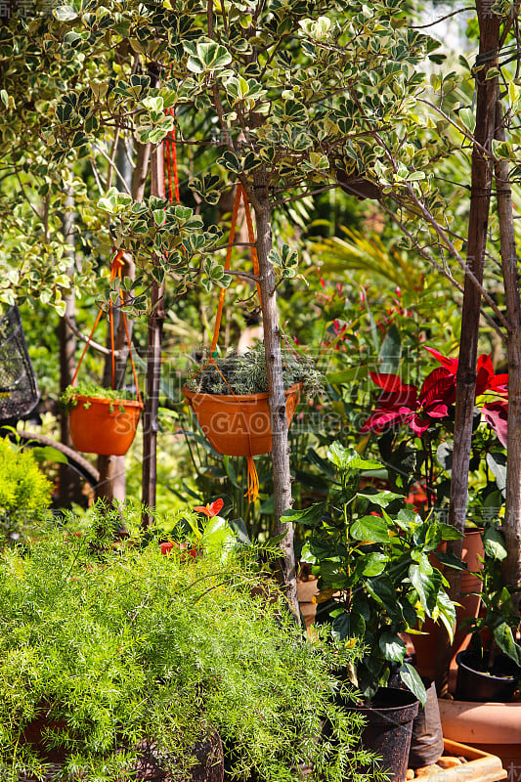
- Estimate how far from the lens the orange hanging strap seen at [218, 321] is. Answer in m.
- Roughly 2.129m from the viewpoint.
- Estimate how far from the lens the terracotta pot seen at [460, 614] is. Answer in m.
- Roughly 2.459m from the viewpoint.
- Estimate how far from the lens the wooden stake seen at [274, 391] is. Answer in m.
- Roughly 2.169m from the viewpoint.
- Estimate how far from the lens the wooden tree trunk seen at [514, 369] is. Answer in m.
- Roughly 2.269m from the viewpoint.
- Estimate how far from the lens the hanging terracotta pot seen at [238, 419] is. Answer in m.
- Roughly 2.180m from the viewpoint.
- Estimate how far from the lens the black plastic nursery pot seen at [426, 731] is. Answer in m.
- Roughly 2.134m from the viewpoint.
